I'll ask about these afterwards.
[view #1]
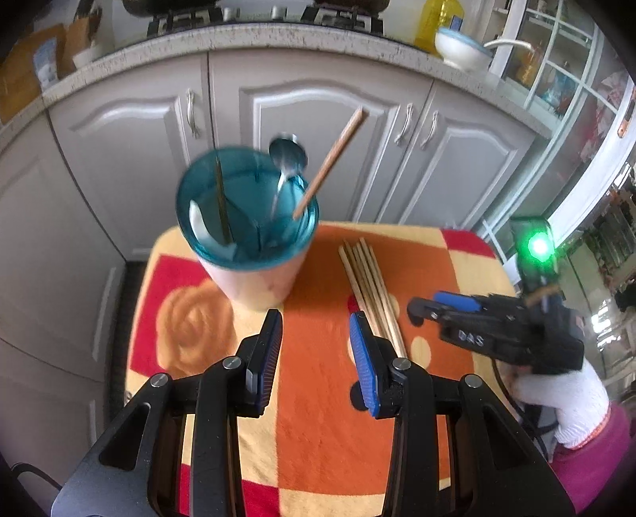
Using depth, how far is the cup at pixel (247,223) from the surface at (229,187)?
4.1 centimeters

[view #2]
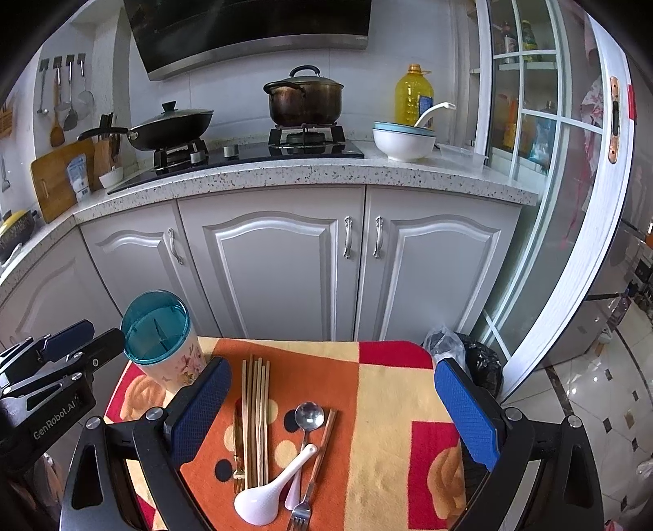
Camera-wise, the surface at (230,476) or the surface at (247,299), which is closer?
The surface at (230,476)

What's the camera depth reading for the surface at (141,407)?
30.7 centimeters

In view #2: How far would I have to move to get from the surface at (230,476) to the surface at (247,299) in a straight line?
50.3 centimeters

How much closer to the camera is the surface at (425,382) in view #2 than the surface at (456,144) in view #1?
13.2 centimeters

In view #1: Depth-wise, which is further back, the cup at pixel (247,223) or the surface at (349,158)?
The surface at (349,158)

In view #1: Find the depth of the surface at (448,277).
33.2 centimeters

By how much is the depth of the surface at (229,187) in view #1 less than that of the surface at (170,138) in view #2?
32.8 centimeters

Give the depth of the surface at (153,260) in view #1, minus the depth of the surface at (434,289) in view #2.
-39.3 centimeters

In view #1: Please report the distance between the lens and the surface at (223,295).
27.5 centimeters

